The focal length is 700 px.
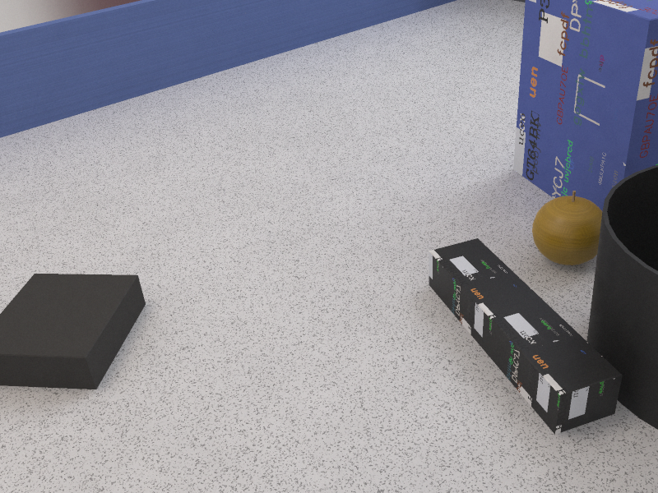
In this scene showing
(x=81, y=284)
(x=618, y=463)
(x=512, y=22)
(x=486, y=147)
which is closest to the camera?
(x=618, y=463)

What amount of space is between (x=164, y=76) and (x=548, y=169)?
65.2cm

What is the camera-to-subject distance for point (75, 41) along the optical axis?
3.309 ft

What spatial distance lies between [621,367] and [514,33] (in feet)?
2.935

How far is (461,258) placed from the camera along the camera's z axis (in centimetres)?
58.5

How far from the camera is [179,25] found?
1099mm

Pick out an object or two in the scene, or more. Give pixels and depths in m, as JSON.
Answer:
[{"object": "box", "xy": [525, 337], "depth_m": 0.495}]

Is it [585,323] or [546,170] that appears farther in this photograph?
[546,170]

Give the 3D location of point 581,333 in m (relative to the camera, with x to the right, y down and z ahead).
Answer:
(0.198, 0.068, 0.550)

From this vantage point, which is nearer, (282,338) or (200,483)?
(200,483)

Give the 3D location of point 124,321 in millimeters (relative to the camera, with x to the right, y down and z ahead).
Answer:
(-170, 63, 583)

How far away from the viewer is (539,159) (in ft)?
2.423

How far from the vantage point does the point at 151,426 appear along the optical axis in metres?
0.501

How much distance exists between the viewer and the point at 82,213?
2.570ft

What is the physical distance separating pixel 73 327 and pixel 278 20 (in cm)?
80.5

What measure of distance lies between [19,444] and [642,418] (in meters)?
0.430

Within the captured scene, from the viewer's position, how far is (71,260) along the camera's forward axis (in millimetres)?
701

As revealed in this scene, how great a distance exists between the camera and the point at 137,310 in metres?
0.609
